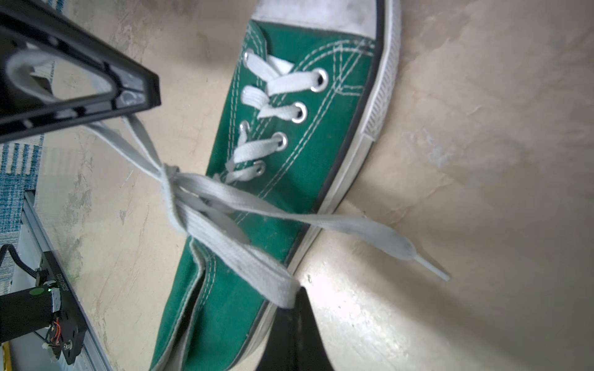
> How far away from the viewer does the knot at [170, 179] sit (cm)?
About 9.4 centimetres from the camera.
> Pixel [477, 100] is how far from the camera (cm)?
9.8 centimetres or so.
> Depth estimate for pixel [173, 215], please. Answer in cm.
Estimated at 8.9 centimetres.
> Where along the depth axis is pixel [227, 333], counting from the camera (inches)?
It's about 4.9 inches away.
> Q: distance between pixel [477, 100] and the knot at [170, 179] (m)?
They're about 0.146 metres apart.
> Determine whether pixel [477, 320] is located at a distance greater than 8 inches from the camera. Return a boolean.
False
